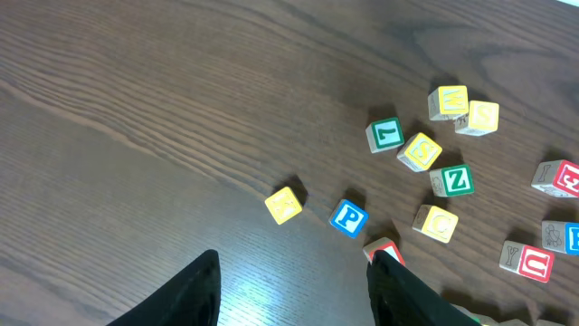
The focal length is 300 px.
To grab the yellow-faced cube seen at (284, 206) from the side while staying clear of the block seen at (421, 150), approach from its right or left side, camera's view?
Left.
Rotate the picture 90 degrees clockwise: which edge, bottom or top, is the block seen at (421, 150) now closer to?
Bottom.
